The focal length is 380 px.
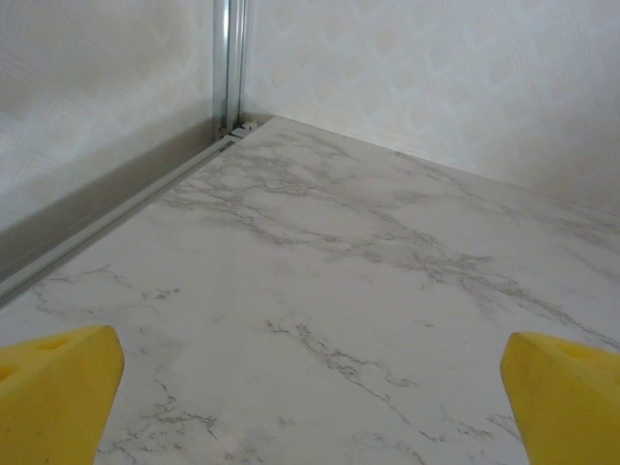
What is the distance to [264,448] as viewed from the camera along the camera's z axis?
181mm

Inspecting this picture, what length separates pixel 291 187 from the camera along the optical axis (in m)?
0.378

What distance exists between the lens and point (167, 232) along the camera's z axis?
0.295 m

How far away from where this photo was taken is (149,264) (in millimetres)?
265

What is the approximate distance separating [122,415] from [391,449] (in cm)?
13.4

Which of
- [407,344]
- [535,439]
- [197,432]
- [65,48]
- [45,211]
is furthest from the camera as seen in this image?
[45,211]

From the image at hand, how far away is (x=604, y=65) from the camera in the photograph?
0.371m

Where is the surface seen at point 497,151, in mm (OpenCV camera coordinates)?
(224, -94, 447)

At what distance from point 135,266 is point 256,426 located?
0.140 metres

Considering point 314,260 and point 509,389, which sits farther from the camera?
point 314,260

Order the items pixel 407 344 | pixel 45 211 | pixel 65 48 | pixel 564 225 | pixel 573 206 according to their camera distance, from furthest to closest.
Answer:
pixel 573 206, pixel 564 225, pixel 45 211, pixel 65 48, pixel 407 344

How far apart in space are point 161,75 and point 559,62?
410 millimetres

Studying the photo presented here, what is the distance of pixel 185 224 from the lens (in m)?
0.307

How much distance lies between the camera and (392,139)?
1.586 feet

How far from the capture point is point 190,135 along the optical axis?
48.2 centimetres

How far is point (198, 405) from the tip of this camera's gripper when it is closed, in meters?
0.128

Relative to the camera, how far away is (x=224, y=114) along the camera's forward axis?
518 mm

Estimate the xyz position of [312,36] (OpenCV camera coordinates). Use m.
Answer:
(0.004, -0.233, 0.451)

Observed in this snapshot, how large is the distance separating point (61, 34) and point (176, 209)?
153 millimetres

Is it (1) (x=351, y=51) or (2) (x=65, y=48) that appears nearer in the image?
(2) (x=65, y=48)

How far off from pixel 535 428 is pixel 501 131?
0.423 m

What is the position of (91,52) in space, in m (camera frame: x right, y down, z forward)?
(-0.178, -0.146, 0.307)

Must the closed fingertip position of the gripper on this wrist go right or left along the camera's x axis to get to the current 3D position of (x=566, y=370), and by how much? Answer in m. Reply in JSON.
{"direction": "right", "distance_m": 0.049}

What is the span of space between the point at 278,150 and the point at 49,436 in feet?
1.284

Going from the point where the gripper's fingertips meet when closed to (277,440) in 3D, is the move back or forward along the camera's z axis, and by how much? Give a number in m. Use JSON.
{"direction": "forward", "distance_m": 0.090}

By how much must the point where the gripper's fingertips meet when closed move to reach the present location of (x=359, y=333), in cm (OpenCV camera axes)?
(3.2, 3.7, 15.0)

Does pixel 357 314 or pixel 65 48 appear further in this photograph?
pixel 65 48
